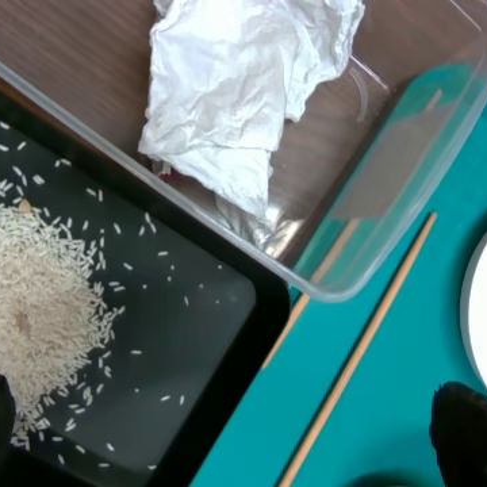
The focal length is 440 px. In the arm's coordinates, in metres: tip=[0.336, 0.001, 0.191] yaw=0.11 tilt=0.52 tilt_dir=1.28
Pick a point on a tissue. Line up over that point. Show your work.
Tissue: pixel (245, 53)
Going straight down, the gripper lands at: (159, 300)
Gap right in the image ≈ 0.043 m
Gap up in the image ≈ 0.146 m
Image right, in the arm's axes = (cos(yaw), sin(yaw)) = (cos(0.11), sin(0.11)) = (0.994, 0.110)
Image up, in the arm's axes = (-sin(yaw), cos(yaw)) = (-0.110, 0.994)
Move = gap right × image right + gap up × image up = 0.043 × (0.994, 0.110) + 0.146 × (-0.110, 0.994) = (0.027, 0.150) m
Goal = tip + move = (0.336, 0.001) + (0.027, 0.150) = (0.363, 0.151) m
Distance to move = √(0.027² + 0.150²) = 0.152 m
Lined up before the move (within 0.02 m)? 0.152 ≥ 0.02, so no
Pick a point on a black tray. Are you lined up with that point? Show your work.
Black tray: pixel (203, 342)
Going straight down, the gripper lands at: (159, 300)
Gap right in the image ≈ 0.029 m
Gap up in the image ≈ -0.028 m
Image right, in the arm's axes = (cos(yaw), sin(yaw)) = (cos(0.11), sin(0.11)) = (0.994, 0.110)
Image up, in the arm's axes = (-sin(yaw), cos(yaw)) = (-0.110, 0.994)
Move = gap right × image right + gap up × image up = 0.029 × (0.994, 0.110) + (-0.028) × (-0.110, 0.994) = (0.032, -0.025) m
Goal = tip + move = (0.336, 0.001) + (0.032, -0.025) = (0.368, -0.024) m
Distance to move = √(0.032² + (-0.025)²) = 0.041 m
Lined up (within 0.02 m)? 0.041 ≥ 0.02, so no
